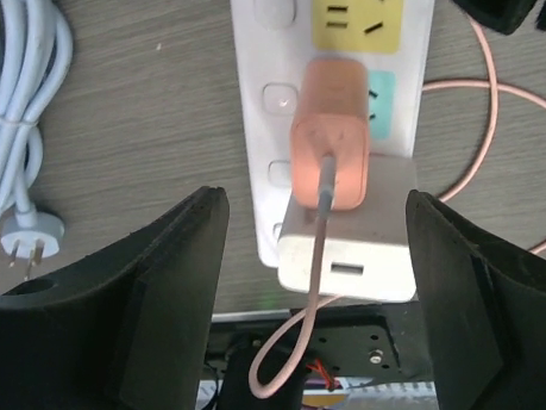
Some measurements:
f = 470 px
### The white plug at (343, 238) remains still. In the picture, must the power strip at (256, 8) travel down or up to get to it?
down

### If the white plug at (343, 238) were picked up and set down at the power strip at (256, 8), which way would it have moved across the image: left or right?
left

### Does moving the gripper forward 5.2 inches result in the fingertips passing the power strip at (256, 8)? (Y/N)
Y

